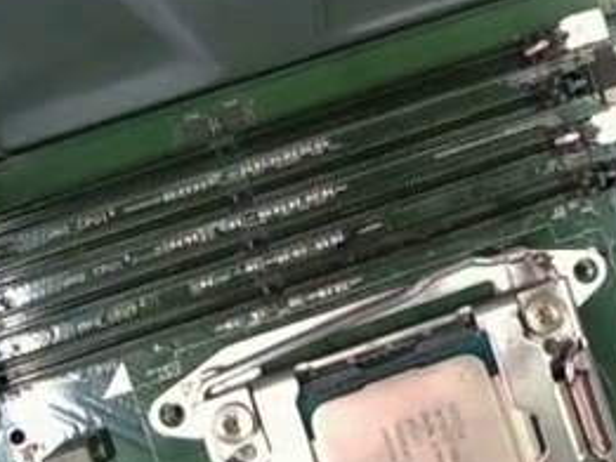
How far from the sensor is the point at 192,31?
151 mm

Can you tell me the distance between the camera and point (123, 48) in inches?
5.93

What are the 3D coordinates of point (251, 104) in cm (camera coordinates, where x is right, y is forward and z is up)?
(-1.2, 20.2, 2.7)

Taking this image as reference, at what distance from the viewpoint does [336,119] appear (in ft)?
0.659

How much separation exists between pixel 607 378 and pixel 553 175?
0.153 ft

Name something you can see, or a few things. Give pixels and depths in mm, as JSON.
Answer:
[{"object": "cpu", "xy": [418, 451], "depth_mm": 197}]

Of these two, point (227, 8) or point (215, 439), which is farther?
point (215, 439)

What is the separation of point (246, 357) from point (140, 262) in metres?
0.030

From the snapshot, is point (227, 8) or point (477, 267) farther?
point (477, 267)

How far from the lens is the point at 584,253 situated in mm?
201

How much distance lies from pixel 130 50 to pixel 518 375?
0.340 ft

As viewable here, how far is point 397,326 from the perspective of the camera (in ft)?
0.659

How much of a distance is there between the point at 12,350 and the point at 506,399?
0.339 feet

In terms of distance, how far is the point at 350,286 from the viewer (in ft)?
0.665

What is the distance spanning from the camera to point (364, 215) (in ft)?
0.662

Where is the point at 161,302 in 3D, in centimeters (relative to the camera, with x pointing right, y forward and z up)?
(-3.0, 20.5, -1.5)

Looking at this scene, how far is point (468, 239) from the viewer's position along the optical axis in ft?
0.661

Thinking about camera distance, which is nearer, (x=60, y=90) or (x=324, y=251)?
(x=60, y=90)
